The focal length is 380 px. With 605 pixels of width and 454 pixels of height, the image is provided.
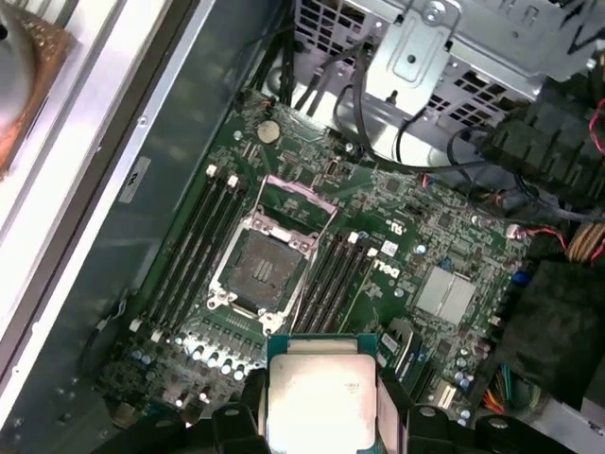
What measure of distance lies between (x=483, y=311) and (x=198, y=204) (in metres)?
0.281

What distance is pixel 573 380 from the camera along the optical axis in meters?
0.245

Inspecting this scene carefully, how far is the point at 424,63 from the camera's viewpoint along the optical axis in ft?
0.861

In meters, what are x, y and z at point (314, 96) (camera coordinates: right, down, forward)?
(0.012, -0.129, 0.356)

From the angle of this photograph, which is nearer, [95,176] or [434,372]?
[95,176]

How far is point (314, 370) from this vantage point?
149 mm

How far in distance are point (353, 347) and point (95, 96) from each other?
34.0cm

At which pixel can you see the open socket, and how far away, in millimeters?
(259, 270), 336 millimeters

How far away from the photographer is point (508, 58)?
26.6 centimetres

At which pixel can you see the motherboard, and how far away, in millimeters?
[430, 232], 347 millimeters

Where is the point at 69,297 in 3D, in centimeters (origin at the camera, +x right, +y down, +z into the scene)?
(-11.9, 3.4, 19.1)

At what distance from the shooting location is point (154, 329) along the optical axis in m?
0.320

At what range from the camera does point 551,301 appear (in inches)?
11.45

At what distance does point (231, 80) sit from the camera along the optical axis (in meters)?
0.305

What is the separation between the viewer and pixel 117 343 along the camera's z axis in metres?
0.332

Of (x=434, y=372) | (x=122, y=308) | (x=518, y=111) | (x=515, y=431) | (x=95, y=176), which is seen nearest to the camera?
(x=515, y=431)

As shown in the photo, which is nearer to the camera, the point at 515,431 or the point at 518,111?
the point at 515,431

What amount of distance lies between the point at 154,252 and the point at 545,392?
1.101 ft

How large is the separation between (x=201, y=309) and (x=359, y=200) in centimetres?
17.4
